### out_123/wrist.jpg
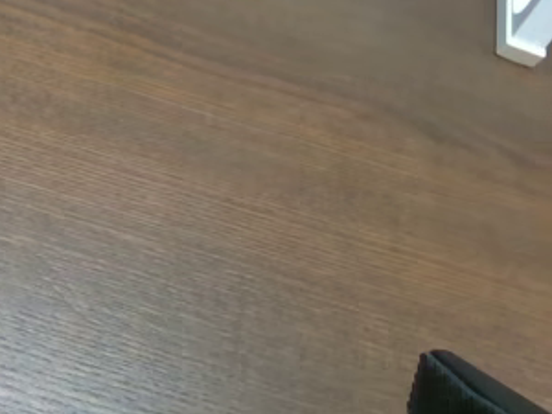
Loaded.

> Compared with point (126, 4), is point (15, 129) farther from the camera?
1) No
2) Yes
1
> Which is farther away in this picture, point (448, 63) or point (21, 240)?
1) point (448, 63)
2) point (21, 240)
1
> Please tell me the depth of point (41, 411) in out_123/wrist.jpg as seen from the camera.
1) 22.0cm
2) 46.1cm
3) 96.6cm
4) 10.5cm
1
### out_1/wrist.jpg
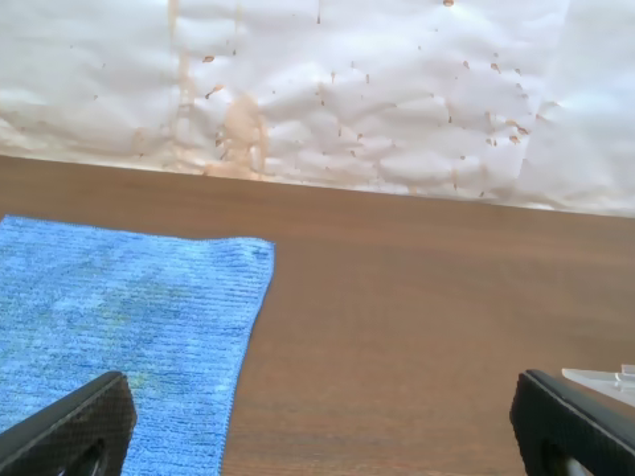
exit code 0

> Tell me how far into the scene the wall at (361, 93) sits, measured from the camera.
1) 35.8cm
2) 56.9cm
2
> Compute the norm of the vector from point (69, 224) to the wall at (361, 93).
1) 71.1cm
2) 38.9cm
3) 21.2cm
2
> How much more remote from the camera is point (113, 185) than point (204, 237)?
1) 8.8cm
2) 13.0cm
1
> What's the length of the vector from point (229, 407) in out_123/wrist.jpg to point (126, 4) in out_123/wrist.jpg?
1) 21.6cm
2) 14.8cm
1
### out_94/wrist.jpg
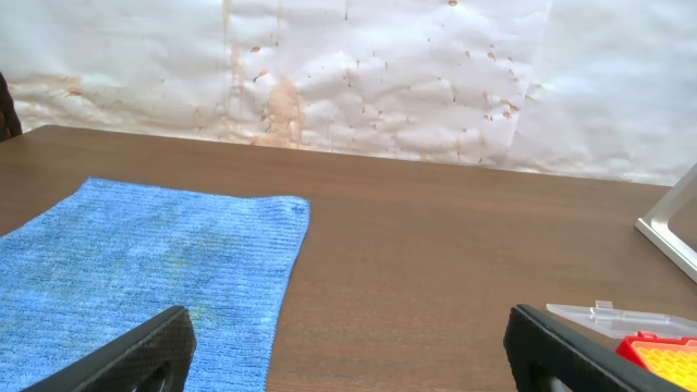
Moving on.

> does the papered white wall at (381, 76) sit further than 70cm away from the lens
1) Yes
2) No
2
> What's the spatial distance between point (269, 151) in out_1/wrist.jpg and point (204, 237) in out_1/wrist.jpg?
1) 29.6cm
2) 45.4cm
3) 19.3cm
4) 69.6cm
3
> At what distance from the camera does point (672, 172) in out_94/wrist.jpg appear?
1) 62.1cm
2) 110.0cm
1
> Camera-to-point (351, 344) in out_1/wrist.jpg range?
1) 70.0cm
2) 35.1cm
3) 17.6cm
2
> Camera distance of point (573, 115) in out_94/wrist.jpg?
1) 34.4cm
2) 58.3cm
2
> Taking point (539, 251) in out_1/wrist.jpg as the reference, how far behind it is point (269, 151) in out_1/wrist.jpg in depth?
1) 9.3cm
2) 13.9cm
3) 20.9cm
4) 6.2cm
1
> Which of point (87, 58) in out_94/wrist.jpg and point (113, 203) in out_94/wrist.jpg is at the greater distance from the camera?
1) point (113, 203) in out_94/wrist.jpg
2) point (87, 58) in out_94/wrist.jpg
2
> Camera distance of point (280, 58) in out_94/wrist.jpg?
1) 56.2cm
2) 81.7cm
1
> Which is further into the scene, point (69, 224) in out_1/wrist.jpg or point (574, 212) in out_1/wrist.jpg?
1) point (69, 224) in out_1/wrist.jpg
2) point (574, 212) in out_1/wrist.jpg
2
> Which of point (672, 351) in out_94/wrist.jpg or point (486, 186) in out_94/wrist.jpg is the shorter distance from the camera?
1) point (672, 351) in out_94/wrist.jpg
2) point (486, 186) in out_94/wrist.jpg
1
